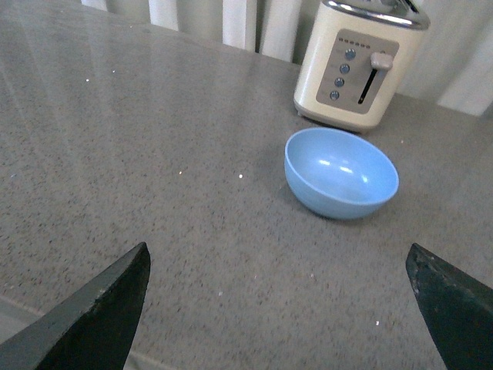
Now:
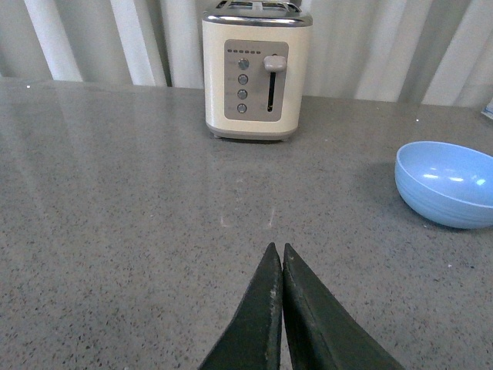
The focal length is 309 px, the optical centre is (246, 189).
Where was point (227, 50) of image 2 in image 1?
[339, 38]
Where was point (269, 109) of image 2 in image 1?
[360, 102]
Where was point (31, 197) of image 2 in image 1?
[140, 135]
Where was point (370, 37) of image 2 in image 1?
[476, 44]
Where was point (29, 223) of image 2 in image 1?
[141, 158]
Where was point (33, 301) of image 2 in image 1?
[150, 223]
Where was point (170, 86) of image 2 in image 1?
[258, 52]
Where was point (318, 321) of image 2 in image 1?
on the gripper
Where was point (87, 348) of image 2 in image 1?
[192, 270]
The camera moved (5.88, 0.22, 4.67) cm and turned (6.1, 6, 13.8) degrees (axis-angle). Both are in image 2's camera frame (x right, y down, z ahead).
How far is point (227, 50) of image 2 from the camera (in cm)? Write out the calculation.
In image 1: (339, 38)
Lens distortion: small
Corrected for the turn = (339, 38) rotated by (-6.1, -6, -13.8) degrees = (269, 66)
Disparity in x = 269 − 227 = 42 px
Pixels from centre = 269 − 246 = 23 px
Depth = (focal length × move right − pixels from centre × move ahead) ÷ disparity = (309 × 5.88 − 23 × 4.67) ÷ 42 = (1816.92 − 107.41) ÷ 42 = 1709.51 ÷ 42 = 40.7 cm
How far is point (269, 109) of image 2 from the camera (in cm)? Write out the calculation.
In image 1: (360, 102)
Lens distortion: small
Corrected for the turn = (360, 102) rotated by (-6.1, -6, -13.8) degrees = (304, 119)
Disparity in x = 304 − 269 = 35 px
Pixels from centre = 304 − 246 = 58 px
Depth = (focal length × move right − pixels from centre × move ahead) ÷ disparity = (309 × 5.88 − 58 × 4.67) ÷ 35 = (1816.92 − 270.86) ÷ 35 = 1546.06 ÷ 35 = 44.2 cm
